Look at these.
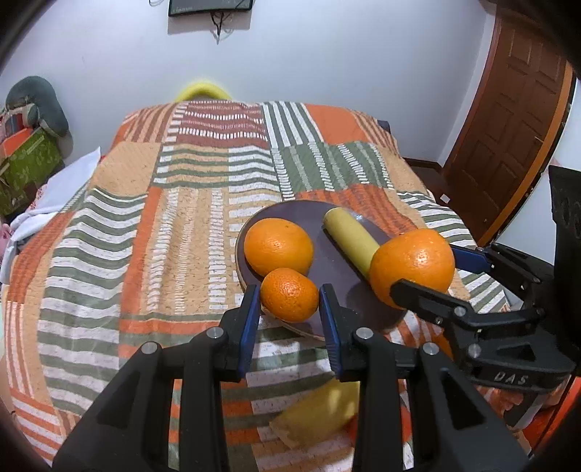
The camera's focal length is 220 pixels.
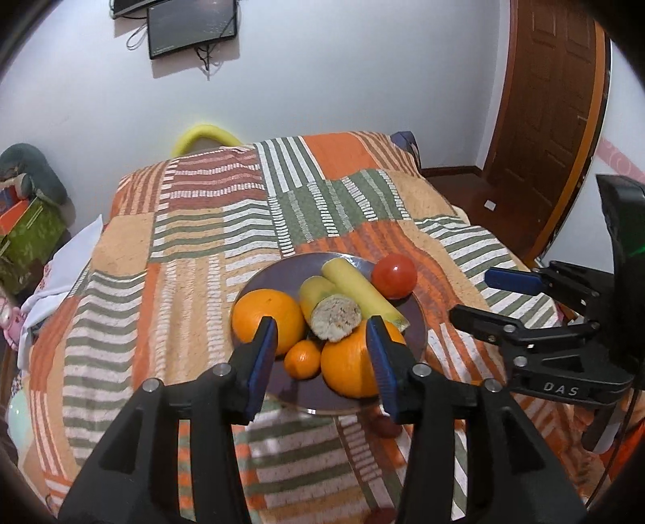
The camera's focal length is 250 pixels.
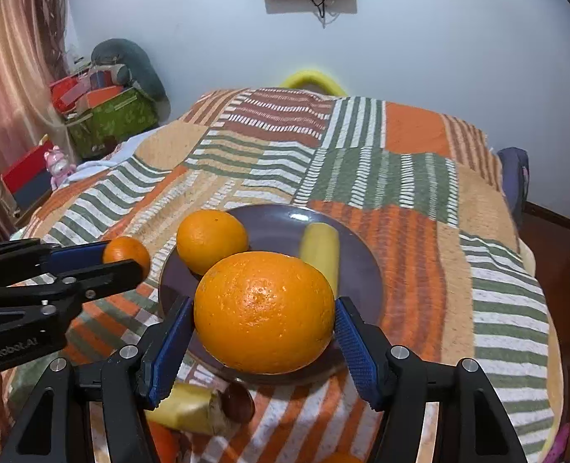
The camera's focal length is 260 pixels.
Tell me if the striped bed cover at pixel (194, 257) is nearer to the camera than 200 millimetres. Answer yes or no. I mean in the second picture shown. No
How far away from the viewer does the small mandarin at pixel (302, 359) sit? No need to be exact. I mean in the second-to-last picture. The camera is 185 millimetres from the small mandarin at pixel (302, 359).
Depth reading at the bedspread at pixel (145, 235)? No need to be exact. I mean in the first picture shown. 211 millimetres, roughly.
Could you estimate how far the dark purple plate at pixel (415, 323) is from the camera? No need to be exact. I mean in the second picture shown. The dark purple plate at pixel (415, 323) sits about 234 millimetres away.
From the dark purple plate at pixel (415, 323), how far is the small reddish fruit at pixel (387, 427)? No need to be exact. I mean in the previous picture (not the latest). Roughly 108 millimetres.
